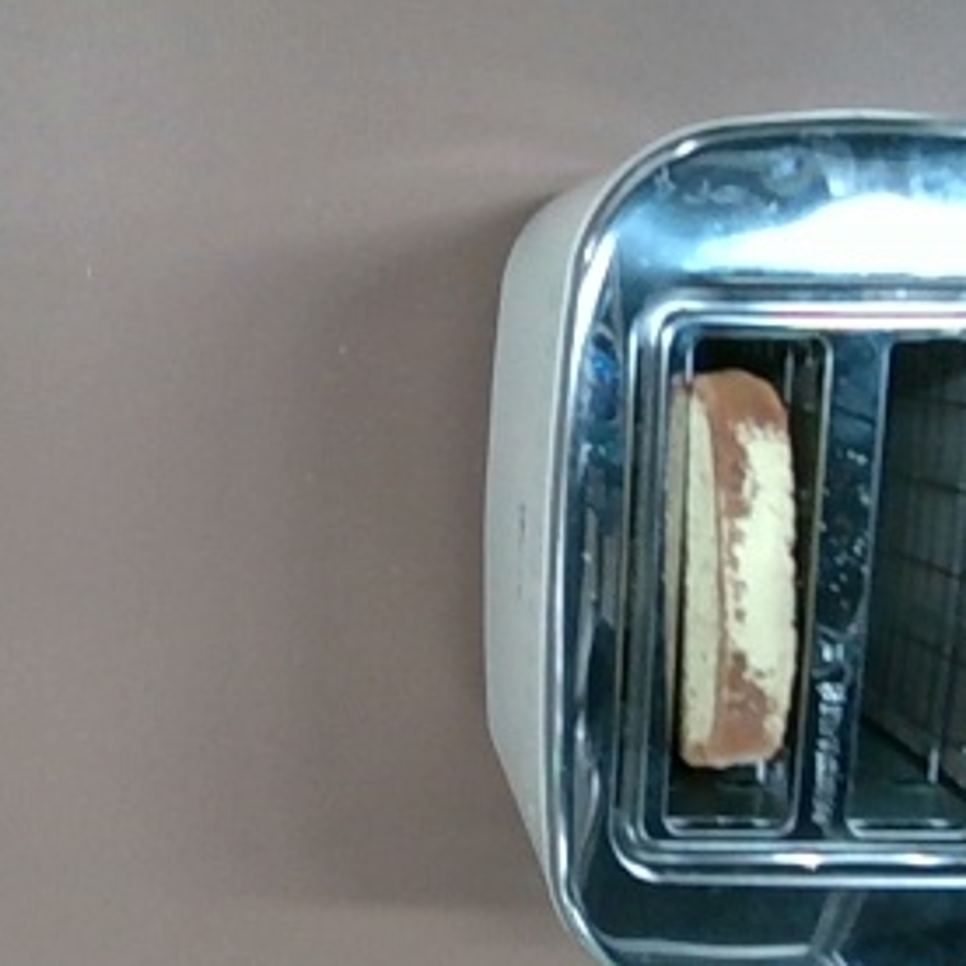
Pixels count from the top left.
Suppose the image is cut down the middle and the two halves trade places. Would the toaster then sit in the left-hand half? yes
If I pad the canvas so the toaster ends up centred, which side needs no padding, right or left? left
